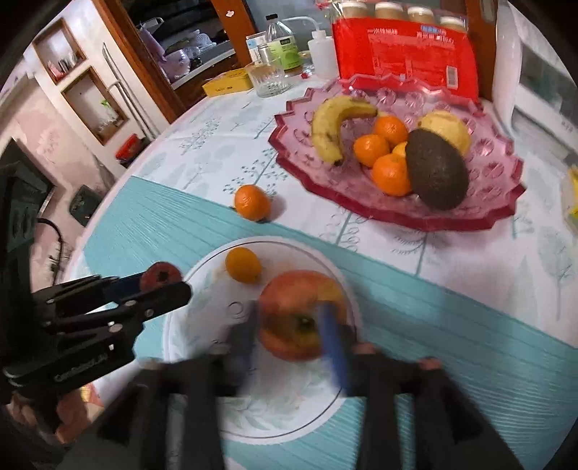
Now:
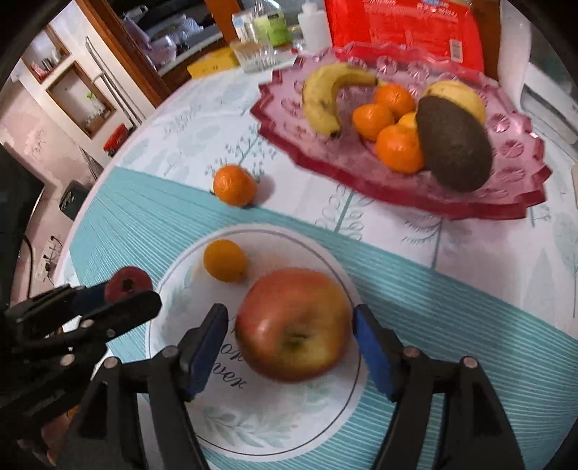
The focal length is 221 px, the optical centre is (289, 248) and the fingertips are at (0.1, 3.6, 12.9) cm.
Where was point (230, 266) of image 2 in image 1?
[247, 270]
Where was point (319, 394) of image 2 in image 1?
[319, 378]
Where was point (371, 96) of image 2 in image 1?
[371, 126]
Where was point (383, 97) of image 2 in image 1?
[381, 128]
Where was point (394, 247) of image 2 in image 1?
[384, 257]
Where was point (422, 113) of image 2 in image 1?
[410, 146]
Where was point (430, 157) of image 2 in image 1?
[415, 182]
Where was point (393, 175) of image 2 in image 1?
[385, 198]
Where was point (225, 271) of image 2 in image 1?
[242, 274]
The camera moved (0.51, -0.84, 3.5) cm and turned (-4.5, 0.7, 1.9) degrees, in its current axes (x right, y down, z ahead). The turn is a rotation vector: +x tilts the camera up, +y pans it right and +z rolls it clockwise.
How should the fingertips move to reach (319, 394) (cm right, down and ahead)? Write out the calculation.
Match in image 1: (319, 378)
Lens distortion: too large to triangulate
Estimated depth ≈ 12.6 cm
Right of the camera ≈ 2.0 cm
Down from the camera ≈ 10.0 cm
Offset = (right, down, depth) - fingertips = (2.0, 10.0, 12.6) - (0.1, 3.6, 12.9) = (1.9, 6.4, -0.3) cm
Between the fingers? no
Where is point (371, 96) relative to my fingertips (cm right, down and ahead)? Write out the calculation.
Match in image 1: (371, 126)
Lens distortion: too large to triangulate
Estimated depth ≈ 20.7 cm
Right of the camera ≈ 9.9 cm
Down from the camera ≈ -18.4 cm
Offset = (right, down, depth) - fingertips = (9.9, -18.4, 20.7) - (0.1, 3.6, 12.9) = (9.8, -22.0, 7.8) cm
Between the fingers? no
